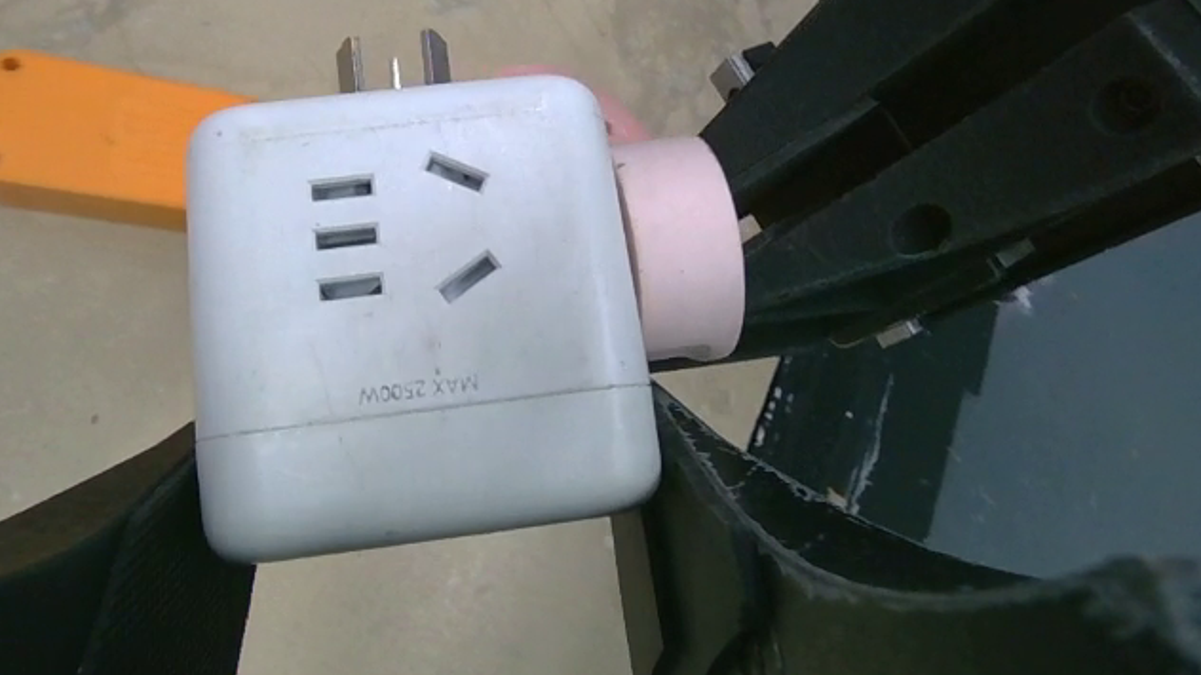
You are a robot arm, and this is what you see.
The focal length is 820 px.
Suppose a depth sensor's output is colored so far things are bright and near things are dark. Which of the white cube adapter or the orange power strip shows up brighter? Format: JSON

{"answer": "the orange power strip"}

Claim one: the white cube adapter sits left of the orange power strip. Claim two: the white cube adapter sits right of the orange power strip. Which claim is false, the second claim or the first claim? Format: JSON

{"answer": "the first claim"}

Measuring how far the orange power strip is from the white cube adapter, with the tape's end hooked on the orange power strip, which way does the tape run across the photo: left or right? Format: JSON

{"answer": "right"}

